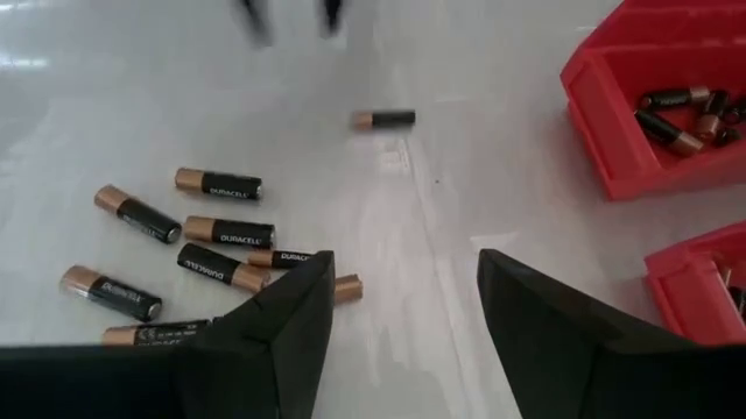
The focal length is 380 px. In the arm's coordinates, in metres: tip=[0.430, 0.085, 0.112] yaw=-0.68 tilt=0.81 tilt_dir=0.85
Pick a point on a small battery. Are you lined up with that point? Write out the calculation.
Small battery: at (107, 291)
Spot straight below the gripper: (381, 327)
Gap right in the picture ≈ -0.140 m
Gap up in the picture ≈ 0.012 m
Picture right, in the arm's axes = (cos(yaw), sin(yaw)) = (cos(-0.68), sin(-0.68)) = (0.778, -0.629)
Picture up, in the arm's axes = (-sin(yaw), cos(yaw)) = (0.629, 0.778)
Move = gap right × picture right + gap up × picture up = -0.140 × (0.778, -0.629) + 0.012 × (0.629, 0.778) = (-0.101, 0.097) m
Target = tip + move = (0.430, 0.085) + (-0.101, 0.097) = (0.329, 0.182) m
Distance to move = √((-0.101)² + 0.097²) = 0.140 m
Lined up (within 0.02 m)? 0.140 ≥ 0.02, so no
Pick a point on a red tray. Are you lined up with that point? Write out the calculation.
Red tray: at (667, 42)
Spot straight below the gripper: (381, 327)
Gap right in the picture ≈ 0.179 m
Gap up in the picture ≈ 0.169 m
Picture right, in the arm's axes = (cos(yaw), sin(yaw)) = (cos(-0.68), sin(-0.68)) = (0.778, -0.629)
Picture up, in the arm's axes = (-sin(yaw), cos(yaw)) = (0.629, 0.778)
Move = gap right × picture right + gap up × picture up = 0.179 × (0.778, -0.629) + 0.169 × (0.629, 0.778) = (0.246, 0.019) m
Target = tip + move = (0.430, 0.085) + (0.246, 0.019) = (0.676, 0.104) m
Distance to move = √(0.246² + 0.019²) = 0.247 m
Lined up (within 0.02 m)? 0.247 ≥ 0.02, so no
